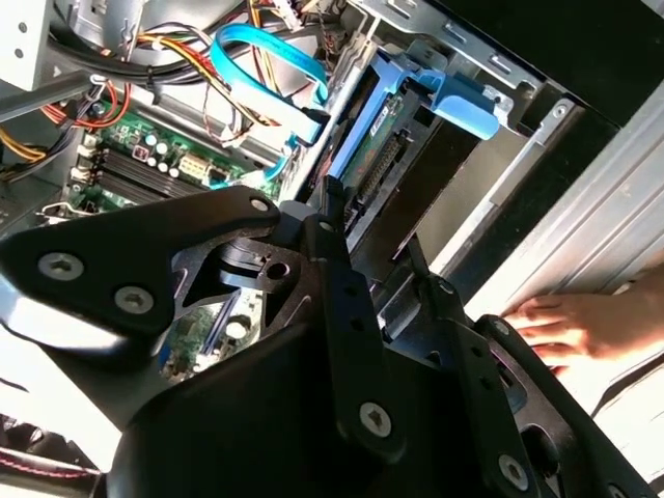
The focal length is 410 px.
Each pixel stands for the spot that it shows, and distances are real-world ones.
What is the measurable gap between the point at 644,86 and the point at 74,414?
0.676ft

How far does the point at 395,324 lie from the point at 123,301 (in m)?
0.083

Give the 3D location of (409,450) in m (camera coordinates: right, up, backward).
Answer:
(0.013, -0.035, -0.069)

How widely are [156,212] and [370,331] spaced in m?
0.053

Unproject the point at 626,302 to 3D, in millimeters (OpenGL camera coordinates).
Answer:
(301, -57, -414)

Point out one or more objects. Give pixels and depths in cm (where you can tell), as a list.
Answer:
- disk (379, 118): 15.0 cm
- flat blue data cable (281, 48)

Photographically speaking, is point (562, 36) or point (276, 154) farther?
point (276, 154)

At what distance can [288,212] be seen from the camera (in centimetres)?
12.6

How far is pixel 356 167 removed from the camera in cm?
15.1

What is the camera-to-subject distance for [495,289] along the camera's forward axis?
0.427m

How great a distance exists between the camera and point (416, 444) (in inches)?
2.79

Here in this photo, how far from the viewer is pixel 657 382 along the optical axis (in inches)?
17.37

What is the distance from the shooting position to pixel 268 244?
111mm

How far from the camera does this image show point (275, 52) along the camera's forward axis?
7.99 inches

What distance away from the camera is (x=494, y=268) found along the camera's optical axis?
198 millimetres

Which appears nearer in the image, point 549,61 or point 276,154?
point 549,61

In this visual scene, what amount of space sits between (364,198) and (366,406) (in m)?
0.088

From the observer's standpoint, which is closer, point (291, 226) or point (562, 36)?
point (291, 226)
